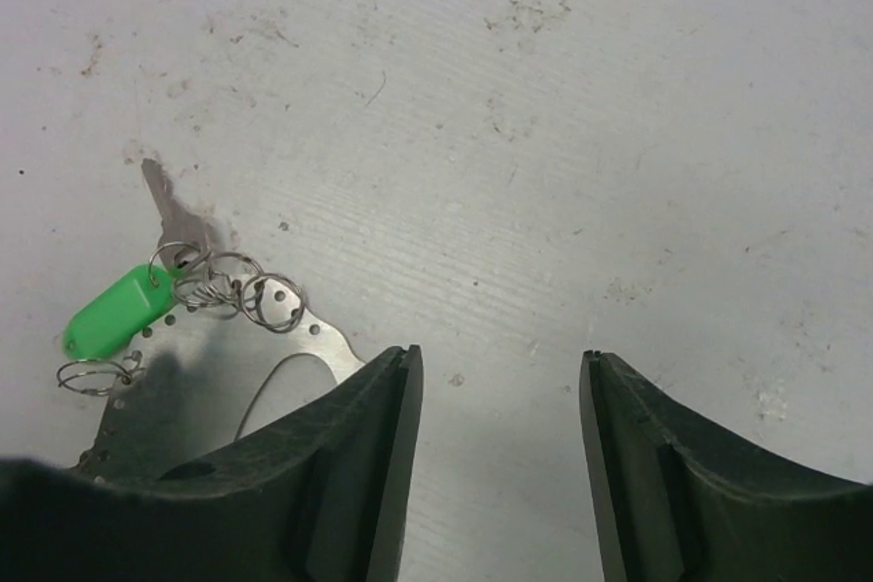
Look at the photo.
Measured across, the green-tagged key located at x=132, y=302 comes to 2.1 cm.
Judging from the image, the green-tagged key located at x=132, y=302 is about 5.0 cm long.
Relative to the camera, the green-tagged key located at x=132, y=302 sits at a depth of 23.1 cm.
